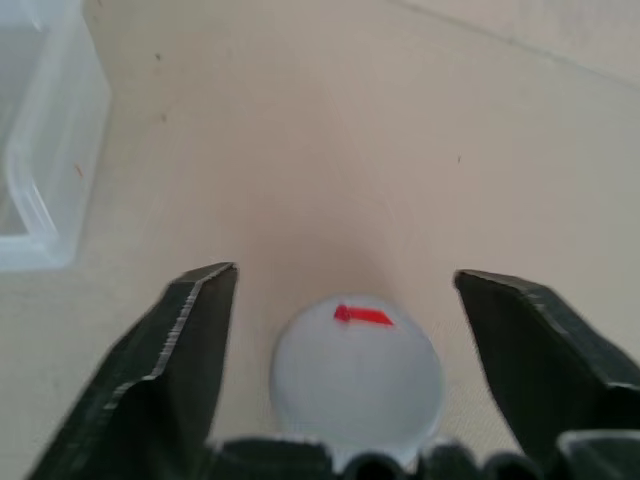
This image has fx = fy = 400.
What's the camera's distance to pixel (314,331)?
0.106 m

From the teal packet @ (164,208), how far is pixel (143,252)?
not found

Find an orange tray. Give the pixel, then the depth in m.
no orange tray in view

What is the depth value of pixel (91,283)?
0.135 m

